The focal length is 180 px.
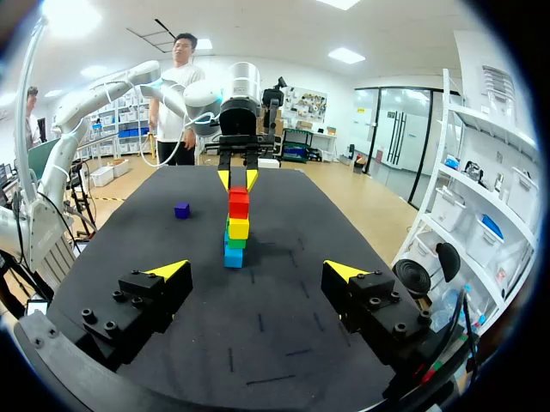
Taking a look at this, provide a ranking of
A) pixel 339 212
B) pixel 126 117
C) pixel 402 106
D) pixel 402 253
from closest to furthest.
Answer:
pixel 339 212
pixel 402 253
pixel 402 106
pixel 126 117

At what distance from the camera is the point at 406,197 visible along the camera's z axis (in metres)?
2.797

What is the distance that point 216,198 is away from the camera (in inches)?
20.94

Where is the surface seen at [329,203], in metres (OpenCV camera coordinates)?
(0.220, 0.013, 0.577)

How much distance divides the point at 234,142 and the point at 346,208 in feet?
7.373

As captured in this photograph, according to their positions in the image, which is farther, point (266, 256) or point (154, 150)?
point (154, 150)

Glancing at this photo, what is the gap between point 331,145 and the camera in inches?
181.19

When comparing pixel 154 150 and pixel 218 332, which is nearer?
pixel 218 332

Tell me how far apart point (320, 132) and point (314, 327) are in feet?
16.162

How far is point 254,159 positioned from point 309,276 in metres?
0.238

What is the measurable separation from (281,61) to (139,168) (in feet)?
13.411

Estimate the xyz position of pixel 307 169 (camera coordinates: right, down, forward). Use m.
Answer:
(0.901, -0.626, 3.619)

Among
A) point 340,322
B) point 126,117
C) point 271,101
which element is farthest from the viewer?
point 126,117

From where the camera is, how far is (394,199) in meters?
2.733

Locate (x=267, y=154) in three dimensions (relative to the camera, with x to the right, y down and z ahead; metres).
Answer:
(0.069, -0.691, 2.727)

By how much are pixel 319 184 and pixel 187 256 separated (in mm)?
2862

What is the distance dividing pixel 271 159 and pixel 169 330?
8.919 ft

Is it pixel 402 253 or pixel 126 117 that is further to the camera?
pixel 126 117

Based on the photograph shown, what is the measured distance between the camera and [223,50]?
3.046 m

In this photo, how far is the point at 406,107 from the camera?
2497mm

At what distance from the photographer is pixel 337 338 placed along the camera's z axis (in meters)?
0.186

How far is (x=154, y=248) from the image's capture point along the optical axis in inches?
12.21

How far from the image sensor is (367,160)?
13.026ft
